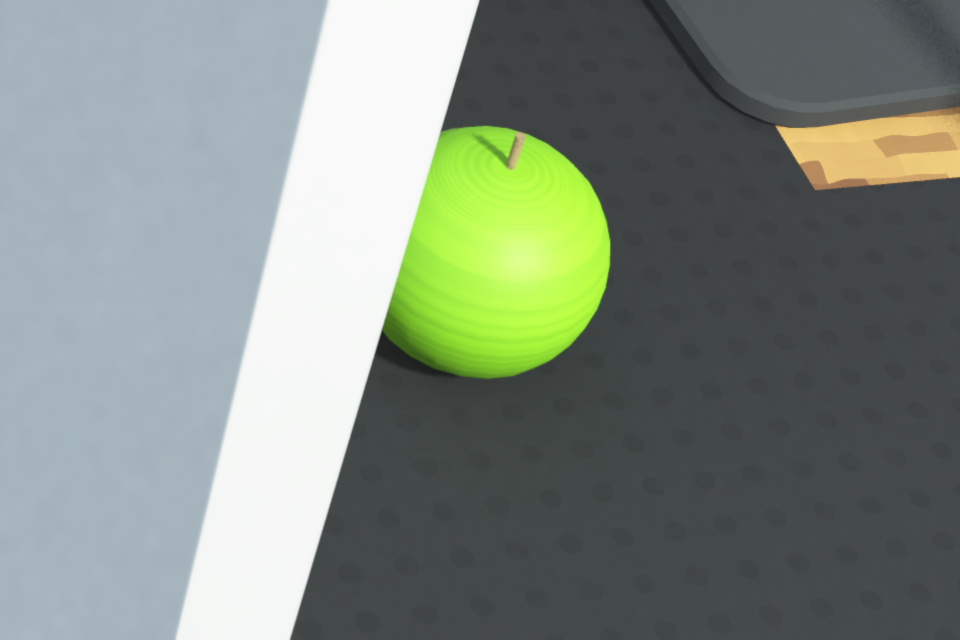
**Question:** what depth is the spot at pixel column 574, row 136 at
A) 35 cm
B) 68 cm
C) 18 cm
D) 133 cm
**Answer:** B

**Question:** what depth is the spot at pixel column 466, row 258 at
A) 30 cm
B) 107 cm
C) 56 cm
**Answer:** C

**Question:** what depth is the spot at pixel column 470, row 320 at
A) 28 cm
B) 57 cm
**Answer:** B

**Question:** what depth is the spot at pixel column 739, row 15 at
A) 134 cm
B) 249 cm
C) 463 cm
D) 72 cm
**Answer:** D

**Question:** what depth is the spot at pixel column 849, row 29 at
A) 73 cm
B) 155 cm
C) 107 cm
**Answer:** A

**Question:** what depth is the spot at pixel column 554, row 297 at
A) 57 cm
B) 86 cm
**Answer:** A

